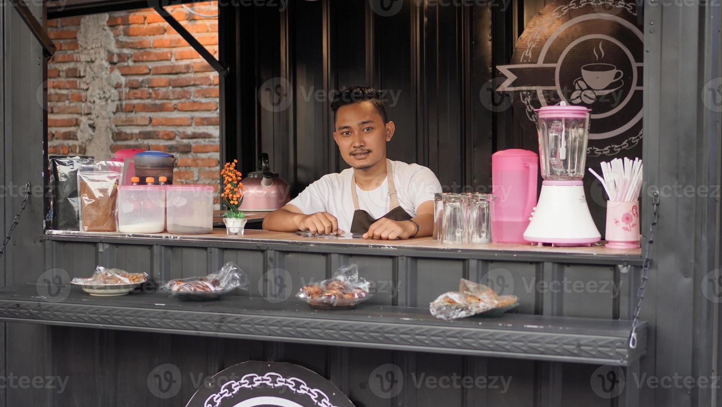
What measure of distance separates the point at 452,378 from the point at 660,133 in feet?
3.19

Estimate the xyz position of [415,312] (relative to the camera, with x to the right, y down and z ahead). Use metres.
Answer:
(0.17, 0.34, 2.23)

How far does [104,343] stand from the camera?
2783mm

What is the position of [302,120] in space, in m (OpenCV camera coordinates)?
(-0.36, -0.51, 4.40)

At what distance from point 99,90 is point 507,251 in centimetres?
416

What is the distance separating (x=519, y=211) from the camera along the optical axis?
2430mm

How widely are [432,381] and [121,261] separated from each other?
127 cm

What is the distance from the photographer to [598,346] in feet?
6.14

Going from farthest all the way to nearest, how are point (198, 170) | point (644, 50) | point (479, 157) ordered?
point (198, 170) > point (479, 157) > point (644, 50)

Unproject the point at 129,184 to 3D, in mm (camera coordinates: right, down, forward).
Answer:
(-903, -73, 2812)

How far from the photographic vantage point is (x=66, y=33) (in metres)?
5.47

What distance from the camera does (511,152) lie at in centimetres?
245

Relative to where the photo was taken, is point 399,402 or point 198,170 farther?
point 198,170

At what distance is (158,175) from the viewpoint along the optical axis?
2.78m

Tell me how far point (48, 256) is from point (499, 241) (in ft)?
5.78

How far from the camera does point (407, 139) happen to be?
4.13 metres

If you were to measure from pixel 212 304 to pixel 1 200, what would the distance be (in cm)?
116

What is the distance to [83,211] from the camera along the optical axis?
2816mm

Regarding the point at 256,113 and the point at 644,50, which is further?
the point at 256,113

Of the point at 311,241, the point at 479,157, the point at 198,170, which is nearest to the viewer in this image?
the point at 311,241

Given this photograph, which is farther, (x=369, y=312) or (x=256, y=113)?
(x=256, y=113)

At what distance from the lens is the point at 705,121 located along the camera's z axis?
201 centimetres

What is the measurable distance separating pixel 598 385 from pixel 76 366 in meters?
1.95
